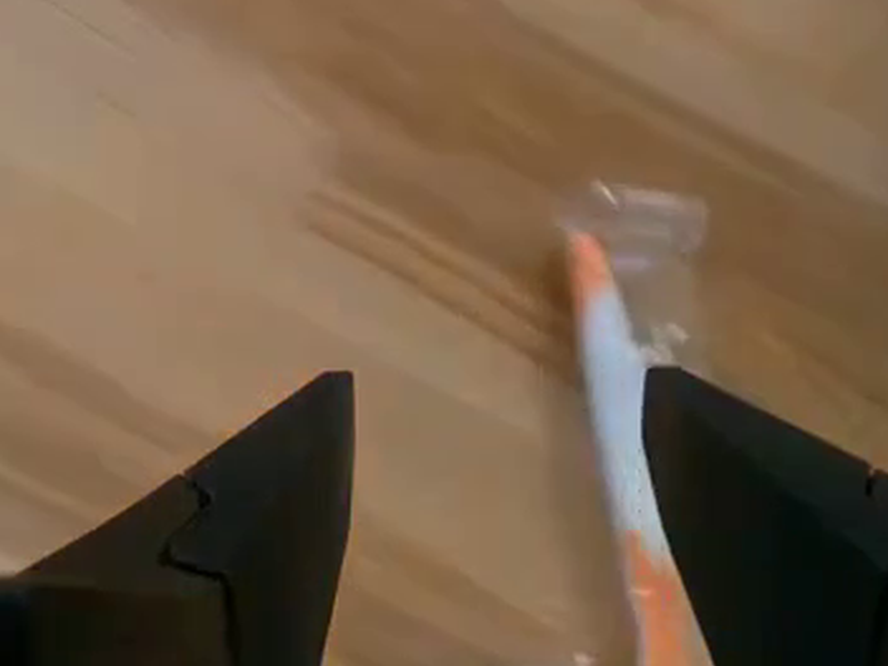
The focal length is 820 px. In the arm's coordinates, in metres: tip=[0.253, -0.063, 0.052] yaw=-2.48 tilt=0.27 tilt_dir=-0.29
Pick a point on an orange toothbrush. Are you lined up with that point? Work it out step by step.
Orange toothbrush: at (614, 409)
Where the gripper would land: (533, 302)
Error right in the image ≈ 0.018 m
Error up in the image ≈ -0.023 m
Image right, in the arm's axes = (cos(yaw), sin(yaw)) = (cos(-2.48), sin(-2.48)) = (-0.789, -0.614)
Image up, in the arm's axes = (-sin(yaw), cos(yaw)) = (0.614, -0.789)
Move = error right × image right + error up × image up = 0.018 × (-0.789, -0.614) + (-0.023) × (0.614, -0.789) = (-0.028, 0.007) m
Goal = tip + move = (0.253, -0.063) + (-0.028, 0.007) = (0.225, -0.056) m
Distance to move = √((-0.028)² + 0.007²) = 0.029 m
Lined up (within 0.02 m)? 0.029 ≥ 0.02, so no
